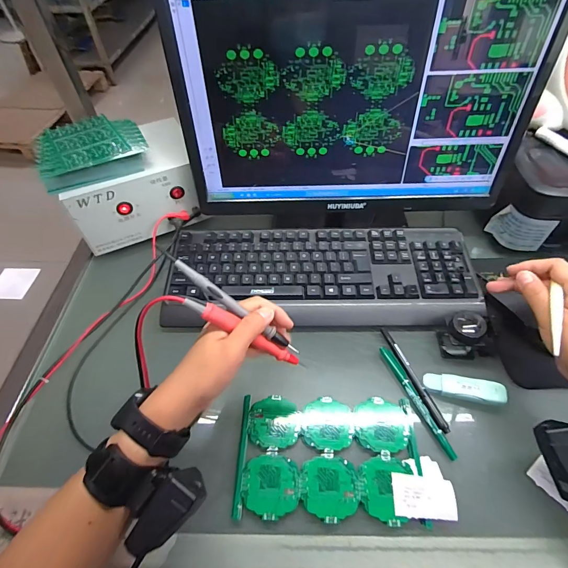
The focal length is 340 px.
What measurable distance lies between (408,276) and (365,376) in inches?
6.18

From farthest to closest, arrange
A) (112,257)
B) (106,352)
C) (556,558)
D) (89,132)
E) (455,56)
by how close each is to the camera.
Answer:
(112,257) → (89,132) → (106,352) → (455,56) → (556,558)

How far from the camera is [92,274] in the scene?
561mm

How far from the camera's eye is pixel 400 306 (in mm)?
452

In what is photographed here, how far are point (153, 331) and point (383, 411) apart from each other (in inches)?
12.48

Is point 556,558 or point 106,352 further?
point 106,352

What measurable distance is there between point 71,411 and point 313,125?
460 mm

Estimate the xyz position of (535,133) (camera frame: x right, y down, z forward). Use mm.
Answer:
(380, -227, 517)

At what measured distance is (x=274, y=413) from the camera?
1.271ft

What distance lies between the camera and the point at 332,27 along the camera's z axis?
0.80 m

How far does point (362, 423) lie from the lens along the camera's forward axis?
0.38 meters

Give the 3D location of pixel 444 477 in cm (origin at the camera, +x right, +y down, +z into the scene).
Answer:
(16.3, 19.7, 34.8)

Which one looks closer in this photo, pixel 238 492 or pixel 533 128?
pixel 238 492

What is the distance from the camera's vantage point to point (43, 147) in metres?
0.48

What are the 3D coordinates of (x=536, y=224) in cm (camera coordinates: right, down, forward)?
(36.7, -8.6, 49.6)

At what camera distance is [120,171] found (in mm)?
479

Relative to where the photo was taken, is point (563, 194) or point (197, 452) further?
point (563, 194)

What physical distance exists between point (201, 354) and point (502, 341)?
382mm

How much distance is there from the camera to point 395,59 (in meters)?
0.39

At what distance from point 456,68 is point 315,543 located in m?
0.52

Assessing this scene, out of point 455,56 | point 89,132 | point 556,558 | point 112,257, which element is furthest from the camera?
point 112,257

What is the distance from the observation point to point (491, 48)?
38.1 centimetres

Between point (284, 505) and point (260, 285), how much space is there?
259 mm
